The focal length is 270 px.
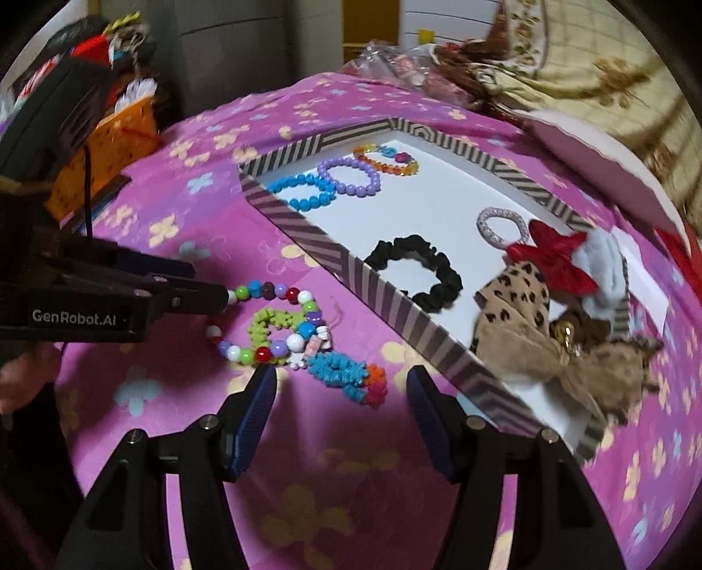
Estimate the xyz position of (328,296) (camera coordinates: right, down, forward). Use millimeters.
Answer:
(-7, -2, 174)

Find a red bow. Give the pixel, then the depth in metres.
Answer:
[557, 254], 0.167 metres

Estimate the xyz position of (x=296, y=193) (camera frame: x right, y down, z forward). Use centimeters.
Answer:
(-4.0, -10.1, 23.9)

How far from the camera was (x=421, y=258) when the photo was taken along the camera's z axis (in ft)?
0.620

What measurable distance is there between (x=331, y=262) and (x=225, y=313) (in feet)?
0.255

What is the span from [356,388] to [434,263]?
0.329ft

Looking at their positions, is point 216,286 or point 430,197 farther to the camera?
point 430,197

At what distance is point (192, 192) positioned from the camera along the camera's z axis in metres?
0.260

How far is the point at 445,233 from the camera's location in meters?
0.206

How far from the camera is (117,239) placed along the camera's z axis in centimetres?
22.4

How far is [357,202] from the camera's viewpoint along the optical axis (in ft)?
0.754

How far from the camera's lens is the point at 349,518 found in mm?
99

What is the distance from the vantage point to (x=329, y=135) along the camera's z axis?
0.254 meters

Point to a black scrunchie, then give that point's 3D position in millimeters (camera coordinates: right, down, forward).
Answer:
(417, 272), at (55, -19, 181)

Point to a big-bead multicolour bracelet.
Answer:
[263, 325]

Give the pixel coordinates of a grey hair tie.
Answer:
(505, 226)

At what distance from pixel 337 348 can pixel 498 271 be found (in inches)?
5.44

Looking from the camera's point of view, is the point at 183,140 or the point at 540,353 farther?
the point at 183,140

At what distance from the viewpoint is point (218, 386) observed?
0.140 m

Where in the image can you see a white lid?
(614, 167)

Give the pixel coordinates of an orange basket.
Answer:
[114,140]

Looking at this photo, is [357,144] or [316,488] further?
[357,144]

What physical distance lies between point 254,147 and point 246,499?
1.227 feet
